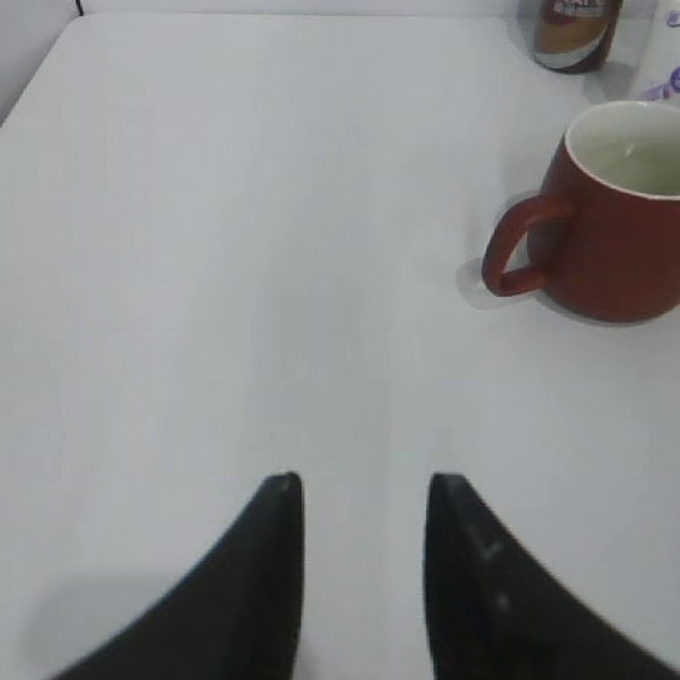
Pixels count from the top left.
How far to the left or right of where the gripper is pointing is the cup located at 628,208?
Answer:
12.1 centimeters to the right
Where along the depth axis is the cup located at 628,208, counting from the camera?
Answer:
approx. 32.6 centimeters
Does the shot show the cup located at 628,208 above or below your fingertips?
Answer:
above
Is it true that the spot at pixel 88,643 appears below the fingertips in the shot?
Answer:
yes
